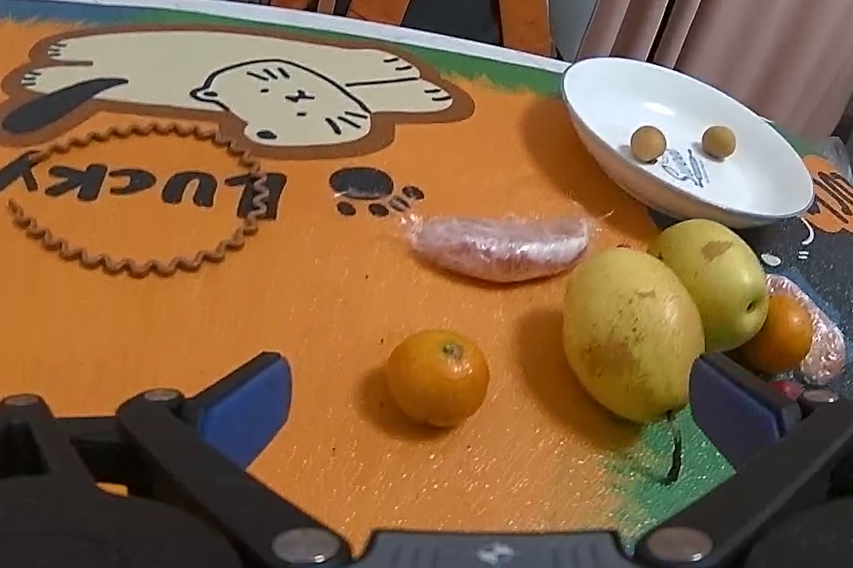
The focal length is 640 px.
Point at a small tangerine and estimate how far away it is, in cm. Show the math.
Position in the image: (438, 378)
Opposite edges: (398, 410), (476, 345)
Span in pixels = √((476 − 398)² + (410 − 345)²) = 102 px
Actual span ≈ 3.9 cm
Distance from the camera = focal length × actual span ÷ span in pixels = 640 × 3.9 ÷ 102 = 24.5 cm
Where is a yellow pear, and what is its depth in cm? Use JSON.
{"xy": [629, 344], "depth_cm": 24.6}
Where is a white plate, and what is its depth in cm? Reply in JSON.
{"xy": [616, 91], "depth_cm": 49.4}
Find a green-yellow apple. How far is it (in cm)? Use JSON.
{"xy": [714, 280], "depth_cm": 28.3}
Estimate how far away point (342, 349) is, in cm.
26.2
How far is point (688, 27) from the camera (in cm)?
166.5
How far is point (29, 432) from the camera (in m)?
0.073
